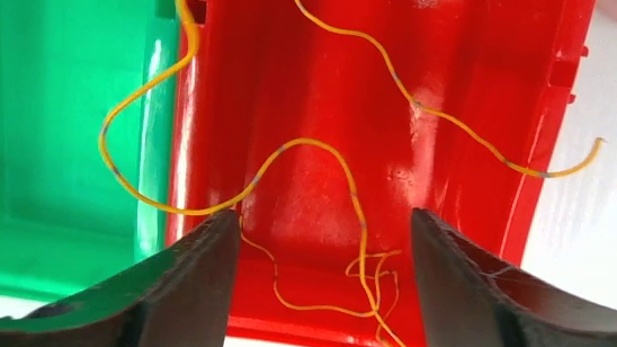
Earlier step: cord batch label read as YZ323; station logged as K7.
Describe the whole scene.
A red bin and a green bin sit side by side on a white surface. Thin yellow-orange cords with small dark marks lie in the red bin and stretch over its edges. Two dark, blurry gripper fingers reach in from the bottom of the view.
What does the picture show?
A gripper's two dark fingers are over a red bin with thin yellow-orange cords in and across it, next to a green bin.
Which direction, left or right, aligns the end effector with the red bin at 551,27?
Right
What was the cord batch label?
YZ323
